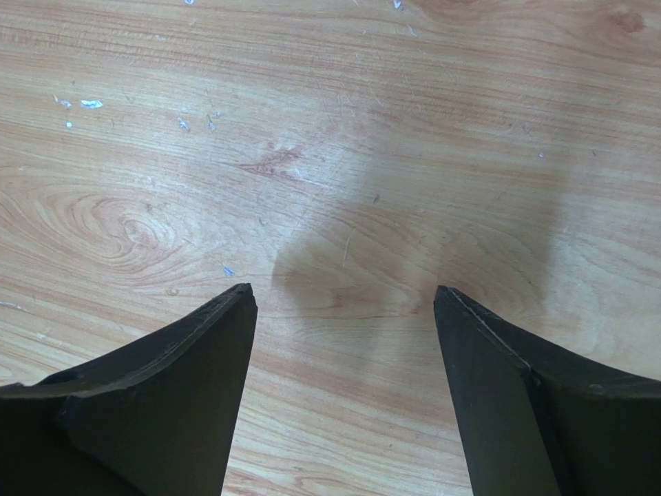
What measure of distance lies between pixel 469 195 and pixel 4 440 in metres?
0.126

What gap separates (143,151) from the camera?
16.6cm

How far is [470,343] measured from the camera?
0.113 m

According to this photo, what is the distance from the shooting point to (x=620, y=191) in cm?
12.8

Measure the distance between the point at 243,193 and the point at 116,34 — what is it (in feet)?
0.233

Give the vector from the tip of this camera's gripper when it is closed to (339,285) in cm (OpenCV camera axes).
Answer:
(-0.3, -0.3, 1.0)

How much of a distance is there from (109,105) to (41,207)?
55 millimetres

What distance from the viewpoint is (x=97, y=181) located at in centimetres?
17.5

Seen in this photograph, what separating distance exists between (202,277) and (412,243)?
8.1 cm

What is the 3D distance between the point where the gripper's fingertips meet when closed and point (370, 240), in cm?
2.1

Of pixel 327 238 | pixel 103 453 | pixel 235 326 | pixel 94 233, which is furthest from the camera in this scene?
pixel 94 233

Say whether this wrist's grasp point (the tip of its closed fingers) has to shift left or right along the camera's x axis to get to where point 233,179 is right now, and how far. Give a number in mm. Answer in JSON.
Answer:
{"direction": "left", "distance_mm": 40}

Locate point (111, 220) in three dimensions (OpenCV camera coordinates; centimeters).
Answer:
(-8.6, -1.1, 17.7)

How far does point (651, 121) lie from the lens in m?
0.122

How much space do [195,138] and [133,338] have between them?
89 millimetres

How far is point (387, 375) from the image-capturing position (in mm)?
163

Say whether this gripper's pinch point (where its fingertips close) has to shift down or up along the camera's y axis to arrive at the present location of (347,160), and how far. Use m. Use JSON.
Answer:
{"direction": "up", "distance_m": 0.046}

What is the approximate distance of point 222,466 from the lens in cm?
11.6

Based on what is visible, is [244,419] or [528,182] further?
[244,419]

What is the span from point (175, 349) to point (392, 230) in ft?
0.270

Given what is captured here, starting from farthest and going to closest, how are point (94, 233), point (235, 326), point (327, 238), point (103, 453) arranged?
point (94, 233) > point (327, 238) > point (235, 326) > point (103, 453)

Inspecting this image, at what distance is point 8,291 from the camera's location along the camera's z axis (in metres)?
0.201

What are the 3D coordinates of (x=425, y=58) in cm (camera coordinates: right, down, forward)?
(2.9, -5.8, 13.3)

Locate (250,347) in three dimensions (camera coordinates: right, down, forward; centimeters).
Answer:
(-2.6, 3.2, 14.4)

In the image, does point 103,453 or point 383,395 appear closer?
point 103,453

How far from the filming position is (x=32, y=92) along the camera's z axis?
17.2 cm
